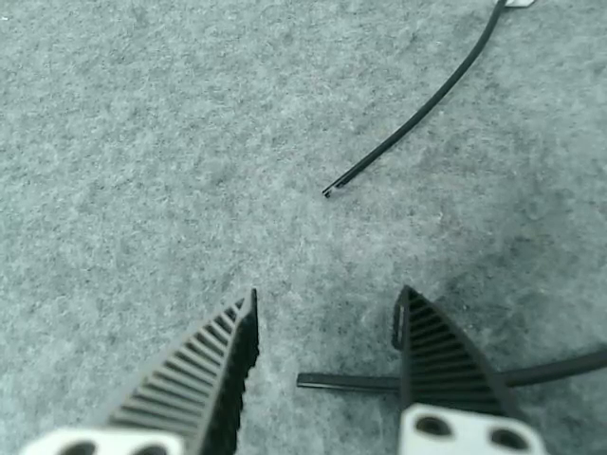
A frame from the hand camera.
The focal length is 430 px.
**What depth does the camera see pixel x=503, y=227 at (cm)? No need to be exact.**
around 17 cm

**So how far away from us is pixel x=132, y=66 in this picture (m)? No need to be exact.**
around 0.26 m

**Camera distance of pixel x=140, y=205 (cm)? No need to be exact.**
around 21 cm

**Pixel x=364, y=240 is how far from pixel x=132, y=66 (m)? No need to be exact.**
around 0.18 m

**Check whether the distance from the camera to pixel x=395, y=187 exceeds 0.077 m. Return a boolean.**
true

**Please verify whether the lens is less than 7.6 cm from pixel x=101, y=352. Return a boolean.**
false

